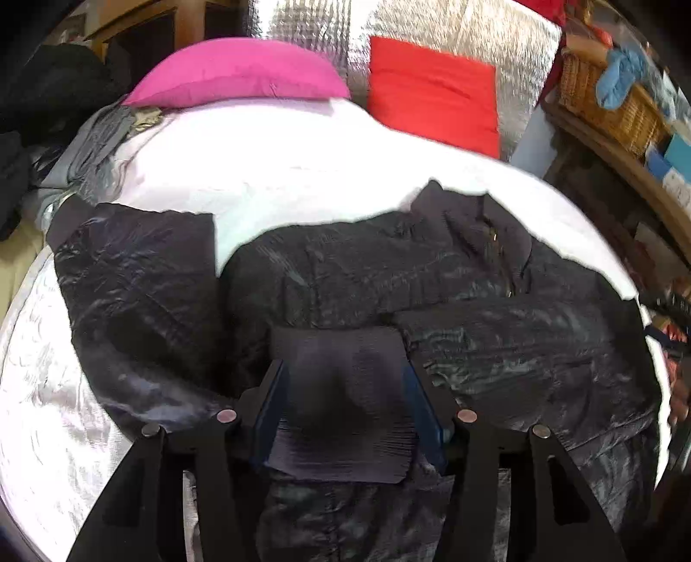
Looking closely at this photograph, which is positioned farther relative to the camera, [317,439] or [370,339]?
[370,339]

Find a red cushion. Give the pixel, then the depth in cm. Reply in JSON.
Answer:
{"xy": [432, 95], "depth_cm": 52.0}

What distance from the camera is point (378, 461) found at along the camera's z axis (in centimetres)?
11.5

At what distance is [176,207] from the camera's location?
0.889 ft

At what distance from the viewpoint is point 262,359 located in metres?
0.14

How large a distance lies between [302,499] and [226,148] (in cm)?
44.4

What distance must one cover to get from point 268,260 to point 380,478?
0.16 meters

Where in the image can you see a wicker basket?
[633, 121]

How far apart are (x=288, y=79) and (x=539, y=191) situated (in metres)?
0.58

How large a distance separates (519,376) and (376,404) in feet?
0.37

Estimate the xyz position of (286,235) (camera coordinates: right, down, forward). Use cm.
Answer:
(-4.7, -5.1, 21.1)

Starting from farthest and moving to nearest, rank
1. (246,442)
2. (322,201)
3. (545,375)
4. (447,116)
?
(447,116), (322,201), (545,375), (246,442)

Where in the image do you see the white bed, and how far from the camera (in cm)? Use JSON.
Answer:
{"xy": [280, 151], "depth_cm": 35.7}

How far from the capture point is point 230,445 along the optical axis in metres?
0.06

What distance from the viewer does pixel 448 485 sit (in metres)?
0.11

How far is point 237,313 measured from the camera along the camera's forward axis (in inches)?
6.33

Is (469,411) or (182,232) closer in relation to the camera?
(469,411)

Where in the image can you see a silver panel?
(453, 35)

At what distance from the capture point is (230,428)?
6.8 centimetres

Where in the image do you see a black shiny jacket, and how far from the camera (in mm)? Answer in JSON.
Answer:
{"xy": [388, 268], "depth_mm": 207}

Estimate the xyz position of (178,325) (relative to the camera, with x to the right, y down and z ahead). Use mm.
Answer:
(-95, 16, 130)

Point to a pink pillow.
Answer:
(233, 71)

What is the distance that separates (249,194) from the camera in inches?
11.16
